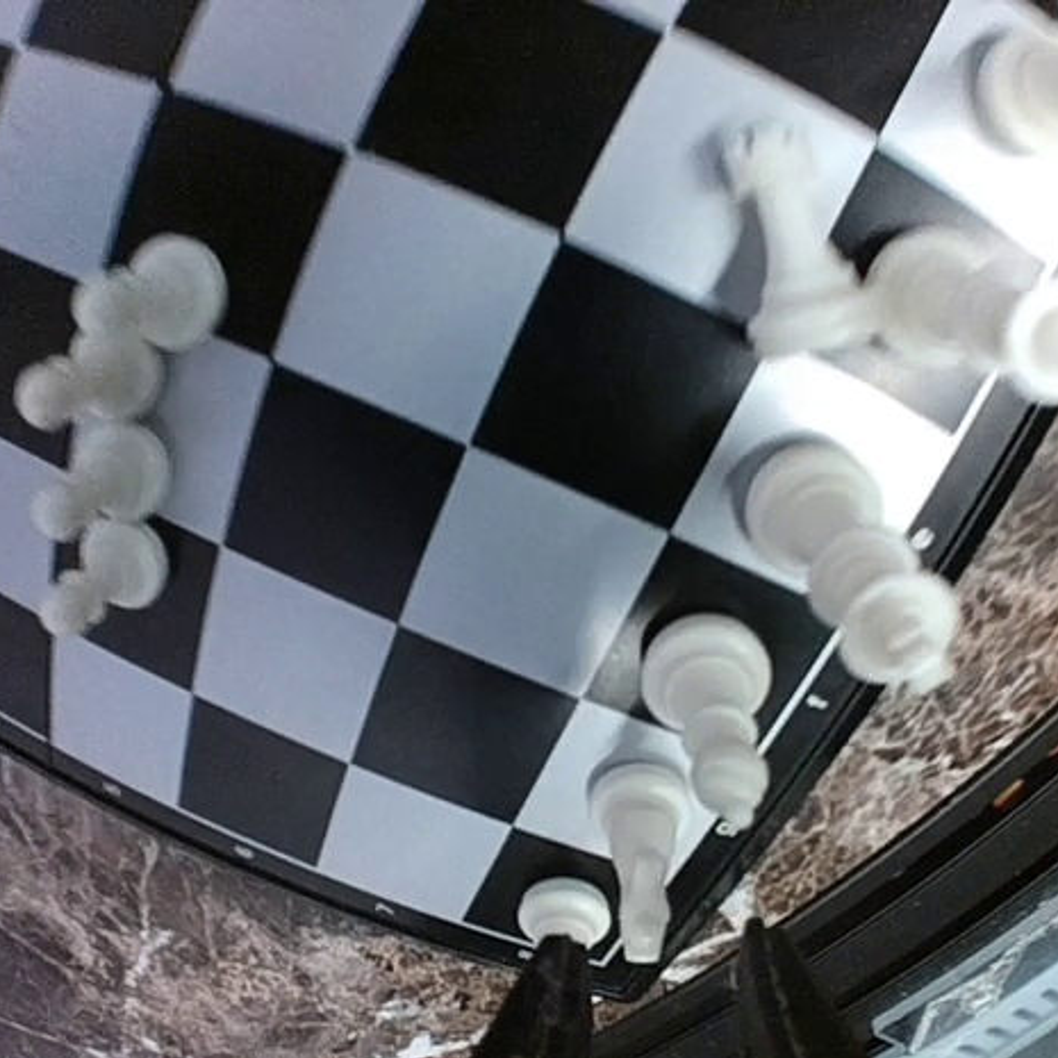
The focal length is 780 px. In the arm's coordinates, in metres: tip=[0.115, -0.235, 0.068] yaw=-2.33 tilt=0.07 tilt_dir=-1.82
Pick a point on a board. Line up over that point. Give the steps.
Board: pixel (467, 422)
Going straight down, the gripper lands at: (650, 789)
Offset right in the image ≈ -0.023 m
Offset up in the image ≈ 0.062 m
Image right, in the arm's axes = (cos(yaw), sin(yaw)) = (cos(-2.33), sin(-2.33)) = (-0.688, -0.725)
Image up, in the arm's axes = (-sin(yaw), cos(yaw)) = (0.725, -0.688)
Move = offset right × image right + offset up × image up = -0.023 × (-0.688, -0.725) + 0.062 × (0.725, -0.688) = (0.061, -0.026) m
Goal = tip + move = (0.115, -0.235) + (0.061, -0.026) = (0.176, -0.261) m
Length of the move = √(0.061² + (-0.026)²) = 0.066 m
Already lined up (within 0.02 m)? 0.066 ≥ 0.02, so no
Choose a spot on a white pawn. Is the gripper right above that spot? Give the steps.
White pawn: pixel (124, 569)
Going straight down, the gripper lands at: (650, 789)
Offset right in the image ≈ -0.082 m
Offset up in the image ≈ 0.045 m
Image right, in the arm's axes = (cos(yaw), sin(yaw)) = (cos(-2.33), sin(-2.33)) = (-0.688, -0.725)
Image up, in the arm's axes = (-sin(yaw), cos(yaw)) = (0.725, -0.688)
Move = offset right × image right + offset up × image up = -0.082 × (-0.688, -0.725) + 0.045 × (0.725, -0.688) = (0.089, 0.028) m
Goal = tip + move = (0.115, -0.235) + (0.089, 0.028) = (0.204, -0.207) m
Length of the move = √(0.089² + 0.028²) = 0.093 m
Lined up (within 0.02 m)? 0.093 ≥ 0.02, so no
